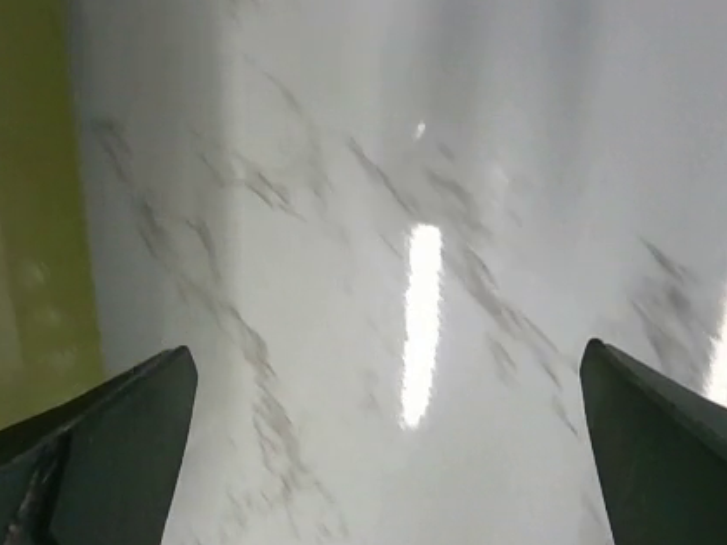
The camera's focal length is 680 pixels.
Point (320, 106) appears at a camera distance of twenty-three centimetres.
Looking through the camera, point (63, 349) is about twenty-five centimetres away.
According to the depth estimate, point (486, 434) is twenty-five centimetres from the camera.
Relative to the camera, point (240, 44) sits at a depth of twenty-three centimetres.
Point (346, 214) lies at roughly twenty-four centimetres from the camera.
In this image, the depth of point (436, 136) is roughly twenty-two centimetres.
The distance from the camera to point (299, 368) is twenty-seven centimetres.
